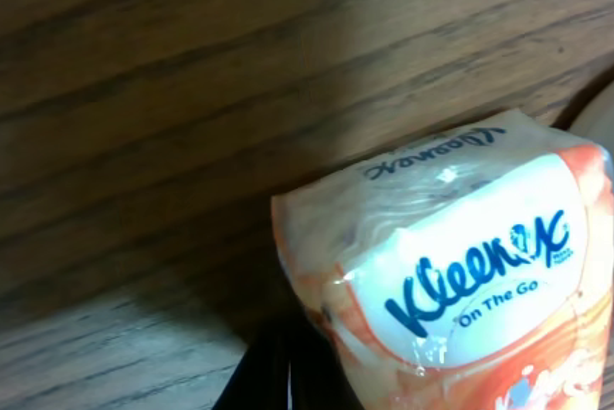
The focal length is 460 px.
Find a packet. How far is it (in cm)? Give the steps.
Pixel: (444, 241)
Edges: (285, 270), (611, 270)
Span in pixels = 611 − 285 = 326 px
Actual span ≈ 5.1 cm
Distance = focal length × actual span ÷ span in pixels = 460 × 5.1 ÷ 326 = 7.2 cm
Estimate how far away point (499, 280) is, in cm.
6.8
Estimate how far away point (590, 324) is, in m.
0.073
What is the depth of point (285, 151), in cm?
8.2
